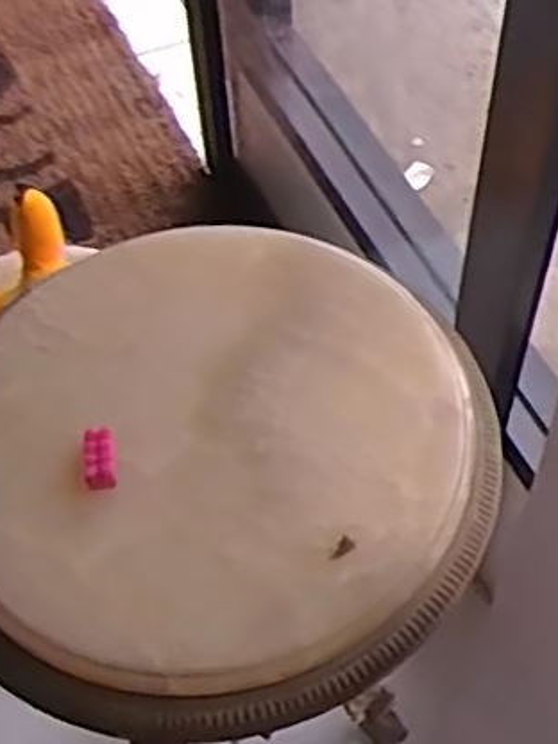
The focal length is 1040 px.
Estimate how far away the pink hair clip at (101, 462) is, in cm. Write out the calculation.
Opposite edges: (98, 427), (99, 490)
Real size ≈ 4.5 cm
Apparent size = √((99 - 98)² + (490 - 427)²) = 63 px
Distance from the camera = focal length × real size / apparent size = 1040 × 4.5 / 63 = 74.3 cm
